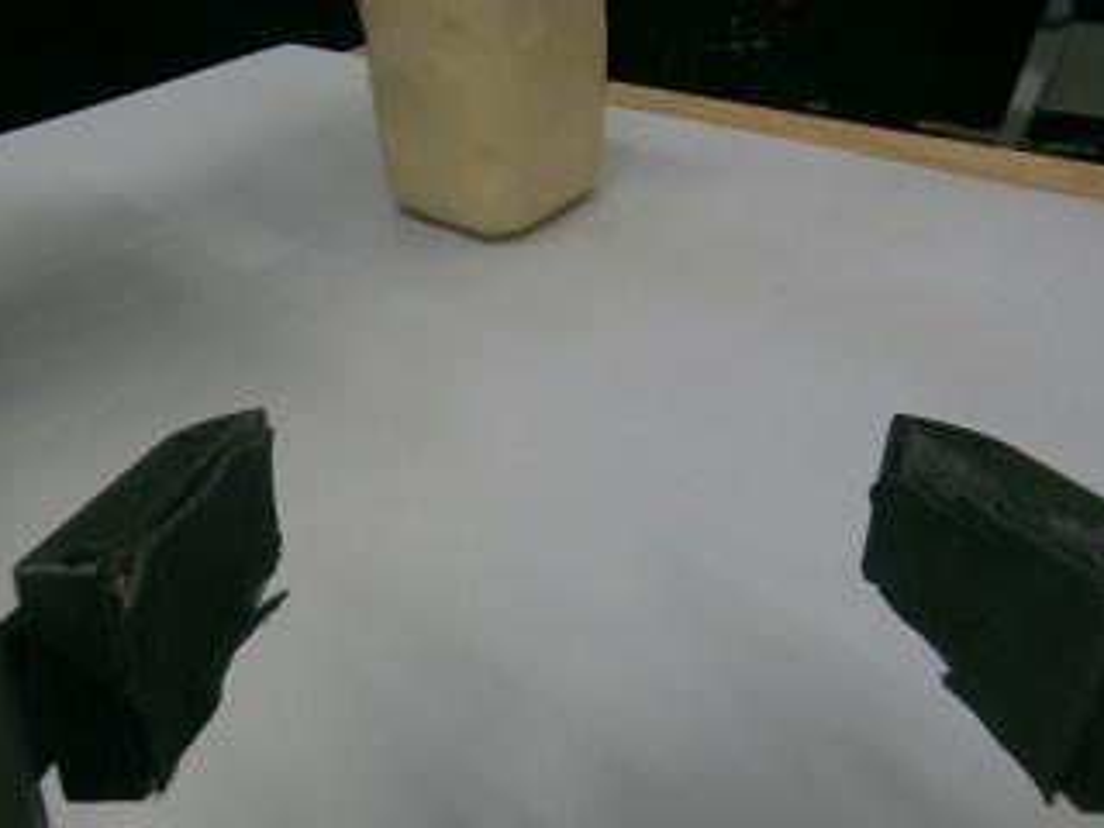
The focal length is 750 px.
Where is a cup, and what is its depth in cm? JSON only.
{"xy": [488, 105], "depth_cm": 28.6}
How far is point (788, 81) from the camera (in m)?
1.70
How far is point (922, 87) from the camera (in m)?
1.47
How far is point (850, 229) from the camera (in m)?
0.32
